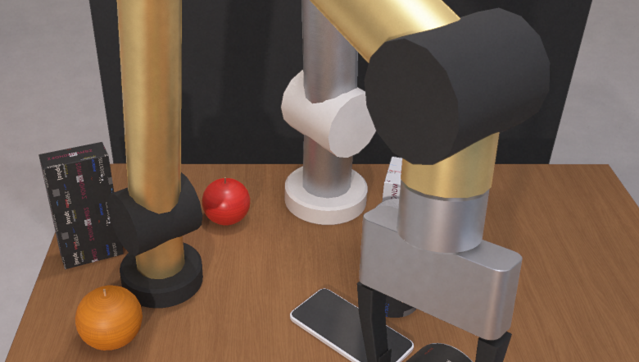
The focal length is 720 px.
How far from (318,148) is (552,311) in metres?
0.41

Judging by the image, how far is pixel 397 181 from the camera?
0.94 metres

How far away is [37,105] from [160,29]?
2113 millimetres

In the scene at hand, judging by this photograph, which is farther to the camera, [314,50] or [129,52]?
[314,50]

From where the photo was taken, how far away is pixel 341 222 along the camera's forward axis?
1.13 m

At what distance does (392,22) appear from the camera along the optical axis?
478mm

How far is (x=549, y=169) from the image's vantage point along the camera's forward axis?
1289 mm

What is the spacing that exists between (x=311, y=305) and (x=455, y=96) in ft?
1.93

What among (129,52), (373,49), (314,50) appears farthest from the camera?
(314,50)

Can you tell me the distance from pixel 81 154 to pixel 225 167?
1.104ft

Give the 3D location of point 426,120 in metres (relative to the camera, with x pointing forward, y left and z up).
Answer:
(0.460, -0.068, 0.039)

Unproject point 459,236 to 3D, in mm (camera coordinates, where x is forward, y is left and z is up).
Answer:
(505, -99, -39)

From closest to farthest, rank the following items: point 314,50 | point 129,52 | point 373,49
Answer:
point 373,49
point 129,52
point 314,50

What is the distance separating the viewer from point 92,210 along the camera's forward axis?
98.9cm

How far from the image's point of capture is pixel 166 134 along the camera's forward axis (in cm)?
82.4

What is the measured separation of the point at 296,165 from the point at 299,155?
30.1cm

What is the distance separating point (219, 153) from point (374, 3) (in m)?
1.10

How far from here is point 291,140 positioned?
154.5 centimetres

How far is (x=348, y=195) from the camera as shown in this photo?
1138 millimetres

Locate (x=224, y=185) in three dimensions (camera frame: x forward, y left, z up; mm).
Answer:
(1089, 144, -7)

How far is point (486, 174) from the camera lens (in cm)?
49.3

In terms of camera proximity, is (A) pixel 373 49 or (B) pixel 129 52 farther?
(B) pixel 129 52
